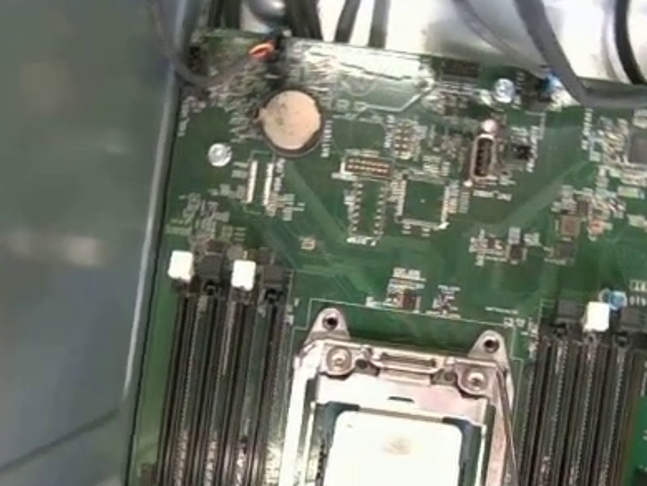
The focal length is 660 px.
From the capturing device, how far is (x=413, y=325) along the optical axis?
225 millimetres

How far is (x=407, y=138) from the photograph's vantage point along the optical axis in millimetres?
229

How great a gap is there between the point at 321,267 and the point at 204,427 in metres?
0.067

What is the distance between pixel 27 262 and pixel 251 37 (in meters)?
0.121

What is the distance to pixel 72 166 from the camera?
166 mm

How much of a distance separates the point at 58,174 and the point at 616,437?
18.9 centimetres

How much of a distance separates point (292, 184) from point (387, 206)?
1.32 inches

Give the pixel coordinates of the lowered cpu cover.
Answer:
[400,362]

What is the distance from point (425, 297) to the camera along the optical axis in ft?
0.739

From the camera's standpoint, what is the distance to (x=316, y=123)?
225 millimetres

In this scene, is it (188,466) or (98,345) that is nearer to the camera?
(98,345)

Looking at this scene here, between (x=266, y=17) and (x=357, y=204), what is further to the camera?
(x=266, y=17)

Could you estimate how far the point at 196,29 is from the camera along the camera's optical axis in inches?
9.37

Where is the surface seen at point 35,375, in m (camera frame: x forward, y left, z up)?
(0.159, 0.069, -0.032)

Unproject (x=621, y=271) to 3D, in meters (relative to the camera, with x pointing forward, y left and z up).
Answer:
(0.222, -0.103, -0.010)

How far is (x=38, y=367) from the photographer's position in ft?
0.526

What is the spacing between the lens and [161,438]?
0.223 meters

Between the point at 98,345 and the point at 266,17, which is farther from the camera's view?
the point at 266,17
